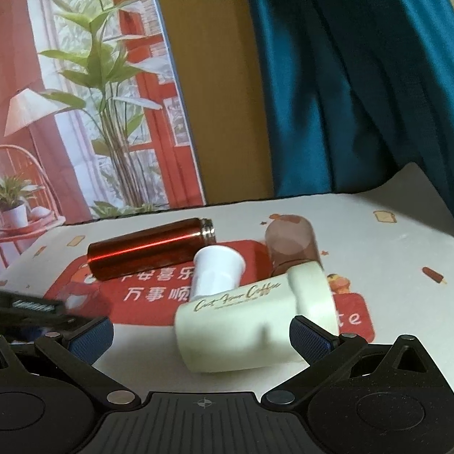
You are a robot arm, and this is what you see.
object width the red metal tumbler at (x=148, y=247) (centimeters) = 6.4
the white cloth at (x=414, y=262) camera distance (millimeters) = 308
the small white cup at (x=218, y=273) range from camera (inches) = 12.1
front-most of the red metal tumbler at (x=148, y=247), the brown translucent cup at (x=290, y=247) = brown translucent cup
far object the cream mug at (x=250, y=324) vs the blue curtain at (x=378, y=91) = blue curtain
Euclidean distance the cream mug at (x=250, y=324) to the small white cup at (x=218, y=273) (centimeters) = 10.3
